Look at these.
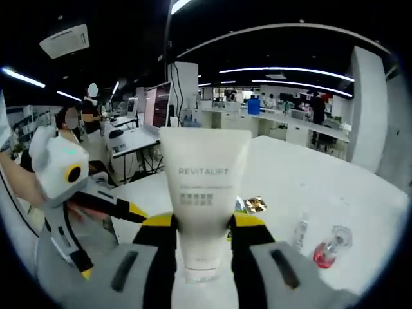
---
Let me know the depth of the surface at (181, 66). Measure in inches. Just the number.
152.4
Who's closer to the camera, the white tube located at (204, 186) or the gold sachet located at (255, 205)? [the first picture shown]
white tube
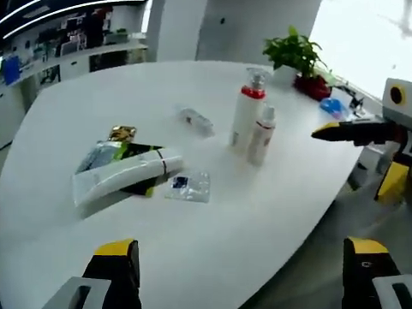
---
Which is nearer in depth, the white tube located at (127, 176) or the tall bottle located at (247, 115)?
white tube
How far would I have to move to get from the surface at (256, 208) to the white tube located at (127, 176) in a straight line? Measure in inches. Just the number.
7.8
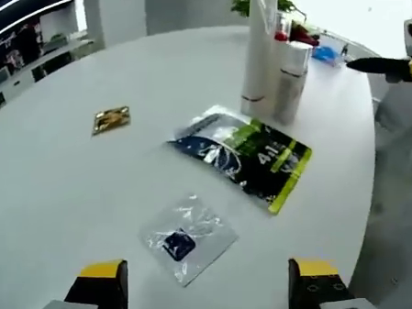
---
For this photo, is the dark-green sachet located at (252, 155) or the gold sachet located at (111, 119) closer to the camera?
dark-green sachet
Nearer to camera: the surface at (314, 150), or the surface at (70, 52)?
surface at (314, 150)
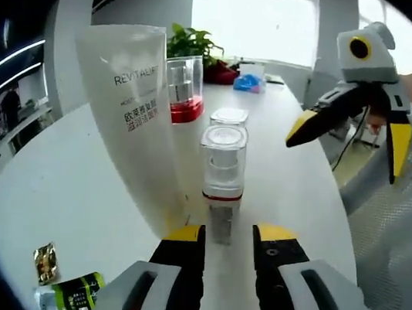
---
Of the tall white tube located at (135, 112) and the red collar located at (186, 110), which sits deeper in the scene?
red collar
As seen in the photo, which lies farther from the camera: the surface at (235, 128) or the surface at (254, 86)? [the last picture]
surface at (254, 86)
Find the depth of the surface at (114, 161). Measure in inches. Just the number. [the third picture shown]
8.5
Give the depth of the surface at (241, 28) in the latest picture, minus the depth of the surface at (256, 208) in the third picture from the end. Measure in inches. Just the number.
54.1
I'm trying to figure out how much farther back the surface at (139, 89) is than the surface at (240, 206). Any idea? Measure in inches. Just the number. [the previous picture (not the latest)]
7.4
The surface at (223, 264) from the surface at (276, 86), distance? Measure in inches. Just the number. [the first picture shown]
233.8
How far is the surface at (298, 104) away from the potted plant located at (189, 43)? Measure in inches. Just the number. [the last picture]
25.5
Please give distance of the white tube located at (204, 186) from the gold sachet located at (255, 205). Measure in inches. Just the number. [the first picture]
13.4
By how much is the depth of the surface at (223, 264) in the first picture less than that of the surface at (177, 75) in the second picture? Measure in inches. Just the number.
22.8
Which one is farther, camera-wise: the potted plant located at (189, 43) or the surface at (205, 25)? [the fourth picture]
surface at (205, 25)
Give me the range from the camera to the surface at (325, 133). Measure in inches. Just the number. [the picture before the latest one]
10.6
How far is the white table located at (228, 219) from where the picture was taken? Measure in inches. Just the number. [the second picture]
9.3
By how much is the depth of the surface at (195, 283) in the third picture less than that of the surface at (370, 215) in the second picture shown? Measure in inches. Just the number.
2.0
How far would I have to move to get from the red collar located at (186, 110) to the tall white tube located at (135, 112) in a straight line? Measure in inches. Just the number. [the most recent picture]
2.1
